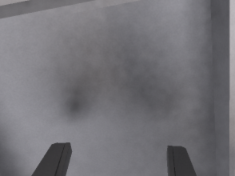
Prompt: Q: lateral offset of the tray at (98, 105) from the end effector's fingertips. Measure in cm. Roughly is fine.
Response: Left: 1 cm

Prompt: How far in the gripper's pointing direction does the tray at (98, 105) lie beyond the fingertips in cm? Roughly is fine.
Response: 2 cm

